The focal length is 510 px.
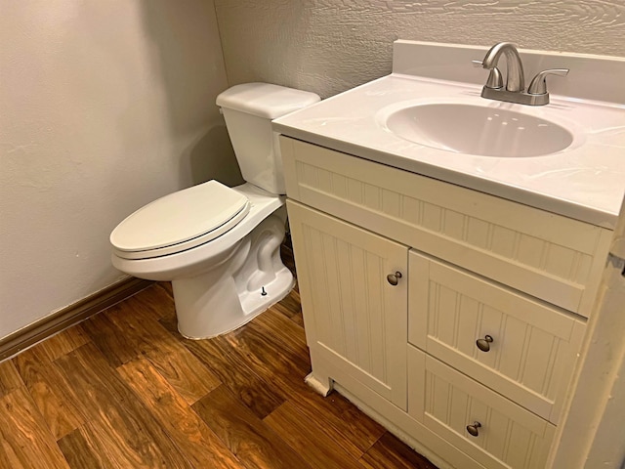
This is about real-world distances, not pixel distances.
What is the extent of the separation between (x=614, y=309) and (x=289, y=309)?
5.05 ft

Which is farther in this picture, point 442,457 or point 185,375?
point 185,375

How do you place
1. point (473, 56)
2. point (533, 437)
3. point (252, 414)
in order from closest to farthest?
point (533, 437)
point (473, 56)
point (252, 414)

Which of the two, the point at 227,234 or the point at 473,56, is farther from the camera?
the point at 227,234

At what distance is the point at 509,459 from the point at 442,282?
43cm

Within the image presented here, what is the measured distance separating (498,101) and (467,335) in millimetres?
548

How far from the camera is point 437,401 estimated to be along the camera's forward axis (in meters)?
1.18

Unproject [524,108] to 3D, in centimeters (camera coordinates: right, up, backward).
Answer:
(47, 28, -112)

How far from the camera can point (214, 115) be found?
209cm

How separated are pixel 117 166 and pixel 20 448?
37.9 inches

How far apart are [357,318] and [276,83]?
39.6 inches

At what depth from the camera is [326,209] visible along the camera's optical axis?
1.17 metres

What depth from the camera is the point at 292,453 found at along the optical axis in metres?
1.37

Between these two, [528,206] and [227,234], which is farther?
[227,234]

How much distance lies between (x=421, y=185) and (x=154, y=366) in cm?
118

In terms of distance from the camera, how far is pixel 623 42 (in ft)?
3.44

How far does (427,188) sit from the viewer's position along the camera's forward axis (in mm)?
930

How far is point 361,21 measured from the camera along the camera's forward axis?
1470 millimetres

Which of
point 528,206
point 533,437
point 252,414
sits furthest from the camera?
point 252,414

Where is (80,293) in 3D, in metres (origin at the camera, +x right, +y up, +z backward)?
(-0.88, -0.22, -1.92)

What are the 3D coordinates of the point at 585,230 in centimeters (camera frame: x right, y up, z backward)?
(40, 1, -75)

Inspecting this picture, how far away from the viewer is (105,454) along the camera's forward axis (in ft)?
4.64

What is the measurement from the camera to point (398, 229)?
1028 millimetres
